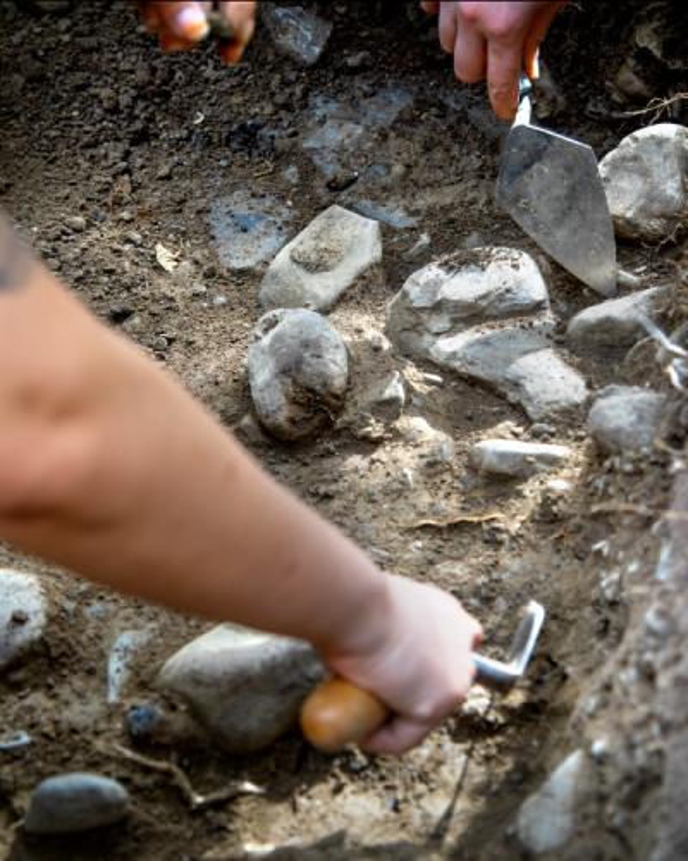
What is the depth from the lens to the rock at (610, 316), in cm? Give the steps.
Edge pixels: (565, 332), (665, 302)
Real size across the view: about 19.7 cm
Apparent size = sqrt((665 - 565)^2 + (332 - 302)^2) = 104 px
Focal length: about 1220 px
Depth = focal length * real size / apparent size = 1220 * 19.7 / 104 = 231.1 cm
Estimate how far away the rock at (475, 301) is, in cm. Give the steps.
Edge pixels: (385, 320), (543, 276)
Real size across the view: about 32.8 cm
Apparent size = sqrt((543 - 385)^2 + (320 - 276)^2) = 164 px
Depth = focal length * real size / apparent size = 1220 * 32.8 / 164 = 244.0 cm
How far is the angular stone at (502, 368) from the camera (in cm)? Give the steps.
Edge pixels: (458, 332), (582, 405)
Real size across the view: about 27.5 cm
Apparent size = sqrt((582 - 458)^2 + (405 - 332)^2) = 144 px
Depth = focal length * real size / apparent size = 1220 * 27.5 / 144 = 233.0 cm
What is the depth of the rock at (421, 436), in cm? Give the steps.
Edge pixels: (397, 421), (452, 458)
Real size across the view: about 12.2 cm
Apparent size = sqrt((452 - 397)^2 + (458 - 421)^2) = 66 px
Depth = focal length * real size / apparent size = 1220 * 12.2 / 66 = 225.5 cm
